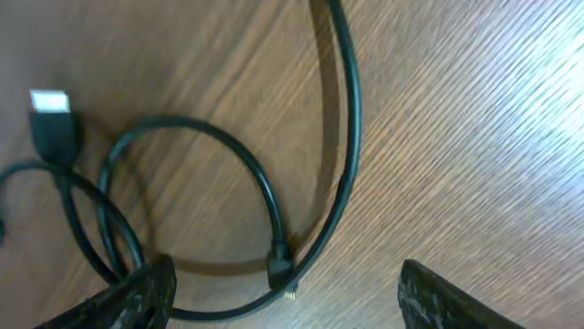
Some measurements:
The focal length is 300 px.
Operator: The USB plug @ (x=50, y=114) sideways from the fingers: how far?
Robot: Looks like 12.8 centimetres to the left.
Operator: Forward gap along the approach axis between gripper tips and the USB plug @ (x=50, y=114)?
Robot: About 8.0 centimetres.
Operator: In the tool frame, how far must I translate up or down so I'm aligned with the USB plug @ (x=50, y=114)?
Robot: The TCP, moving up or down in gripper coordinates to center on the USB plug @ (x=50, y=114), needs to go 3.0 centimetres up.
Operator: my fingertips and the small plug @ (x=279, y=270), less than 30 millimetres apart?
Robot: no
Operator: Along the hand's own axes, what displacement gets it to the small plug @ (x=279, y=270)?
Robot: Shift 0.5 centimetres to the left, 4.6 centimetres down and 4.8 centimetres forward.
